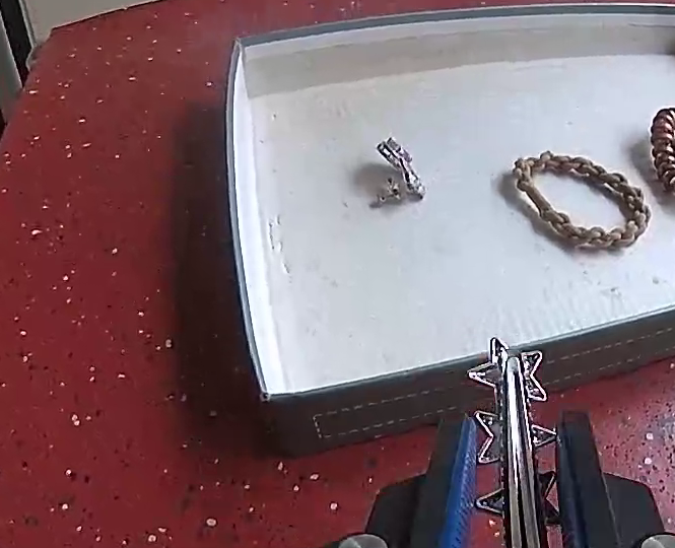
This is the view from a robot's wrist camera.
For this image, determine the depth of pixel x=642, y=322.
17.2 cm
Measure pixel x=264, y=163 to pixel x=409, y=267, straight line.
9.4 cm
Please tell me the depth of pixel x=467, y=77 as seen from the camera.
32.3 cm
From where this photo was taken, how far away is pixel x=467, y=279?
22.9 cm
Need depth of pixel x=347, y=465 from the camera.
19.1 cm
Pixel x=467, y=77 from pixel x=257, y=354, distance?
21.2 cm
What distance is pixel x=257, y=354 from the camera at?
18.1 cm
